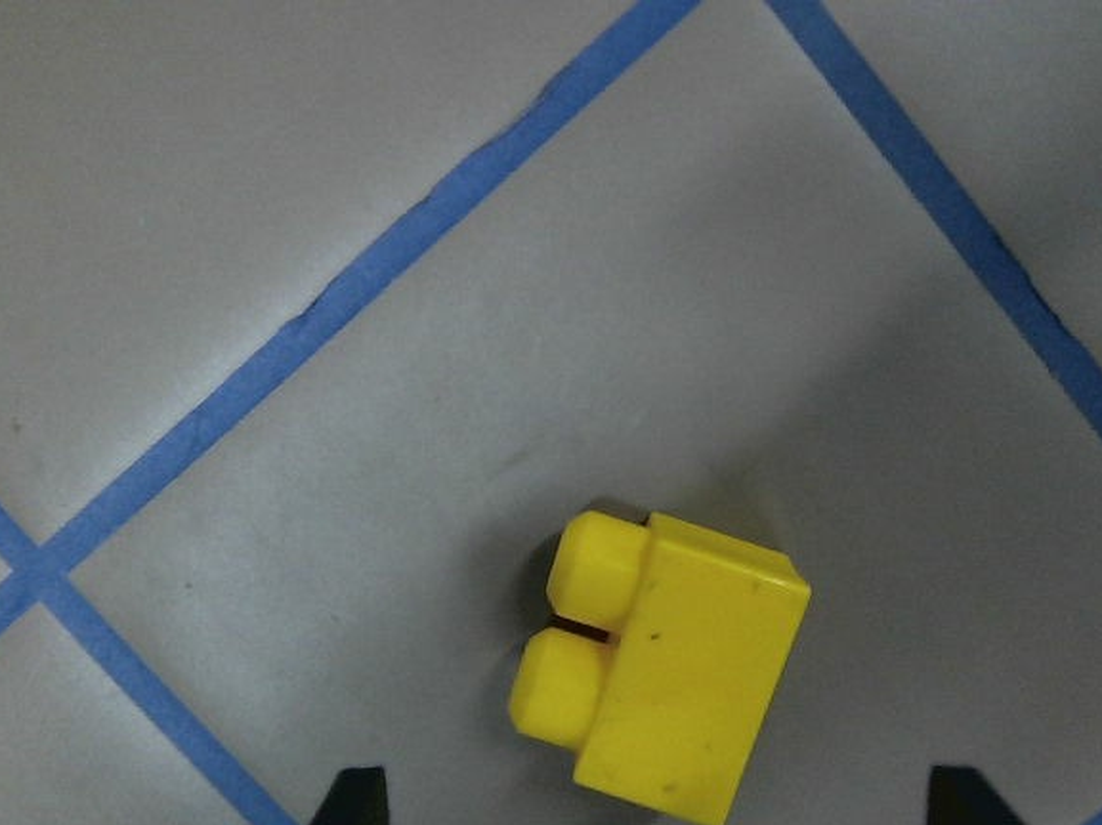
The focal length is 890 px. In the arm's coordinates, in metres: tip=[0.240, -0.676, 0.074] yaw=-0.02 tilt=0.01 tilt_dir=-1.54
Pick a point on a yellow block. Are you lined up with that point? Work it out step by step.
Yellow block: at (659, 705)
Where the gripper would land: (650, 690)
Gap right in the picture ≈ 0.001 m
Gap up in the picture ≈ -0.004 m
Picture right, in the arm's axes = (cos(yaw), sin(yaw)) = (cos(-0.02), sin(-0.02)) = (1.000, -0.020)
Picture up, in the arm's axes = (-sin(yaw), cos(yaw)) = (0.020, 1.000)
Move = gap right * picture right + gap up * picture up = 0.001 * (1.000, -0.020) + (-0.004) * (0.020, 1.000) = (0.001, -0.004) m
Goal = tip + move = (0.240, -0.676) + (0.001, -0.004) = (0.241, -0.680) m
Distance to move = sqrt(0.001^2 + (-0.004)^2) = 0.004 m
Lined up (within 0.02 m)? 0.004 < 0.02, so yes
